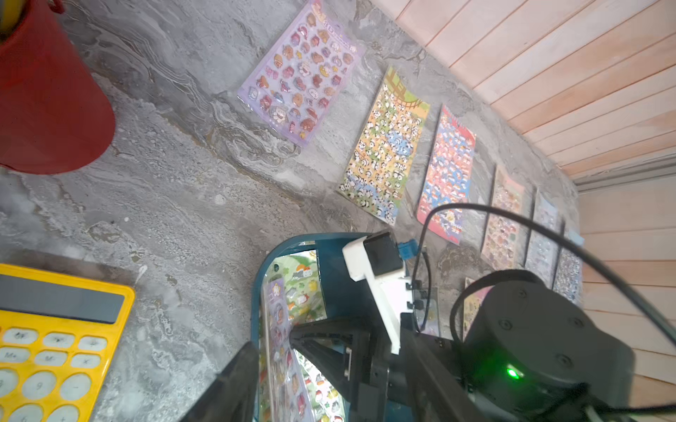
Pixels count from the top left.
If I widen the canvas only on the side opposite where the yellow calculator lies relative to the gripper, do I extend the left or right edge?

Right

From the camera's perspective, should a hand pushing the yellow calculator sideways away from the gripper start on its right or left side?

Right

